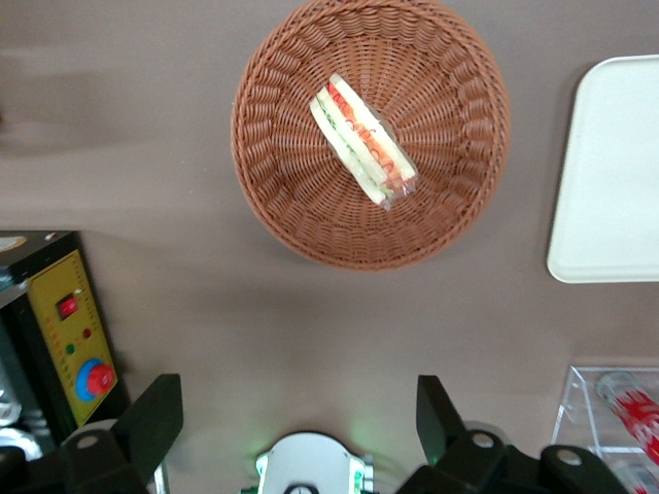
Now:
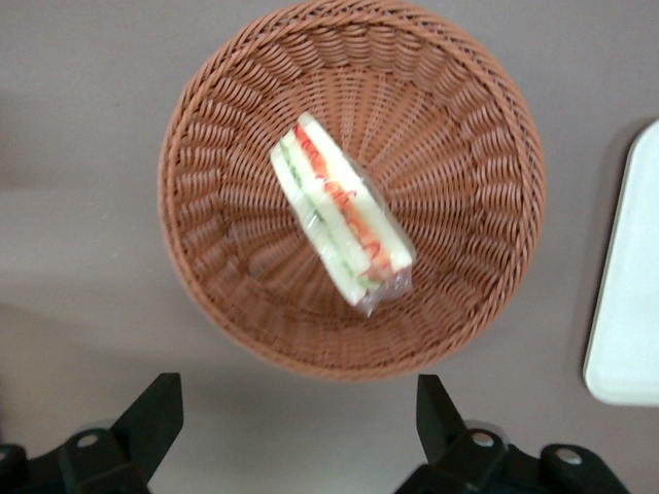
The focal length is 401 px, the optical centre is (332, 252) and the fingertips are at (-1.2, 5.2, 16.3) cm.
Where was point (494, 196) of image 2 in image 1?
[475, 128]
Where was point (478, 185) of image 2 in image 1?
[463, 121]
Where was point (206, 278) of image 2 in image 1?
[266, 201]
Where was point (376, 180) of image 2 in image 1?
[387, 121]
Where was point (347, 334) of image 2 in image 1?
[370, 240]
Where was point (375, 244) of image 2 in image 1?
[390, 163]
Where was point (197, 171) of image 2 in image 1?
[256, 122]
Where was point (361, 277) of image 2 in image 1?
[382, 185]
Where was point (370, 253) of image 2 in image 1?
[387, 170]
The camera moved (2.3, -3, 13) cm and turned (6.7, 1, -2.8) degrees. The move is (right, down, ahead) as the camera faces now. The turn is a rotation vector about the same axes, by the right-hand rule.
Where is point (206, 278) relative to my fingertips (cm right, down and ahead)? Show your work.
Match in image 1: (266, 201)
Lens distortion: small
With the camera's turn undone = (266, 201) rotated by (-6.7, -1, 2.8) degrees = (261, 245)
Disparity in x = 261 - 206 = 55 px
Pixels from centre = 261 - 332 = -71 px
Depth = (focal length · move right - pixels from centre · move ahead) / disparity = (401 · 2.3 - (-71) · 13) / 55 = (922.3 - (-923)) / 55 = 1845.3 / 55 = 33.6 cm
Right of the camera = (x - centre x) · depth / focal length = (206 - 332) · 33.6 / 401 = -10.6 cm
Down from the camera = (y - centre y) · depth / focal length = (278 - 252) · 33.6 / 401 = 2.2 cm
From the fingertips = (right, down, depth) - fingertips = (-10.6, 2.2, 33.6) - (-1.2, 5.2, 16.3) = (-9.4, -3.0, 17.3) cm
Between the fingers? no
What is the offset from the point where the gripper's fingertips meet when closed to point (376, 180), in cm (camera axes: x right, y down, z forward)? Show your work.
Match in image 1: (387, 121)
Lens distortion: small
With the camera's turn undone = (387, 121) rotated by (-6.7, -1, 2.8) degrees = (383, 174)
Disparity in x = 383 - 376 = 7 px, too small to triangulate
Depth ≈ 33.1 cm
Right of the camera = (x - centre x) · depth / focal length = (376 - 332) · 33.1 / 401 = 3.6 cm
Down from the camera = (y - centre y) · depth / focal length = (180 - 252) · 33.1 / 401 = -5.9 cm
From the fingertips = (right, down, depth) - fingertips = (3.6, -5.9, 33.1) - (-1.2, 5.2, 16.3) = (4.8, -11.1, 16.8) cm
Between the fingers? no
